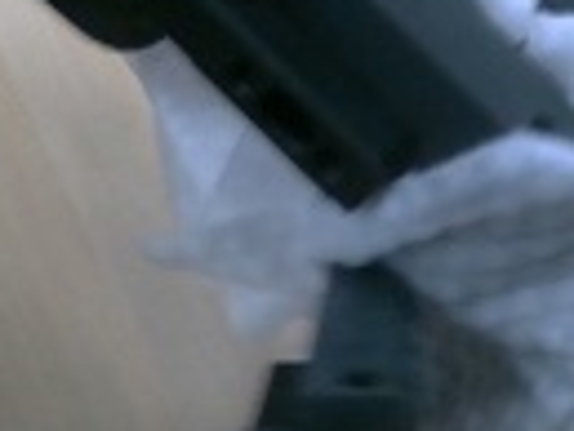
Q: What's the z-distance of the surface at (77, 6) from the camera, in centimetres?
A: Approximately 9.4 cm.
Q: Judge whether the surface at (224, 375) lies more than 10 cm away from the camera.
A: Yes.
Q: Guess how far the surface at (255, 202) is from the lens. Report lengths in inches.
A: Approximately 4.3 in.
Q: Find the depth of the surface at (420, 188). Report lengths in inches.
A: Approximately 3.1 in.
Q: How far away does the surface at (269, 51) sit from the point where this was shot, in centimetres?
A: Approximately 7.7 cm.
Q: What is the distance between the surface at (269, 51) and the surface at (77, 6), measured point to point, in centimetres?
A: Approximately 2.5 cm.
